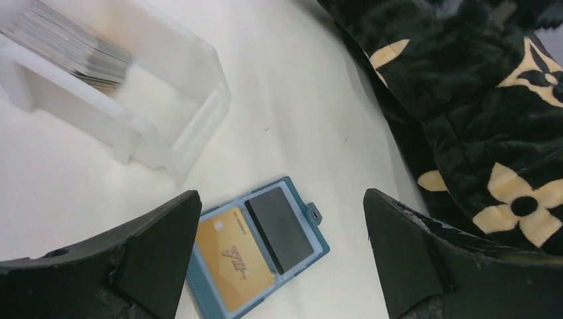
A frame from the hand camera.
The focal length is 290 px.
approach-axis distance from the jaw tips to the card holder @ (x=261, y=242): 4 centimeters
approach-axis distance from the jaw tips to the gold credit card @ (x=241, y=274): 1 centimeter
approach-axis distance from the jaw tips to the dark card @ (x=272, y=214): 8 centimeters
the card holder offset left or right of the gripper: 2 centimeters to the left
the dark card @ (x=272, y=214) left or right of hand: Left
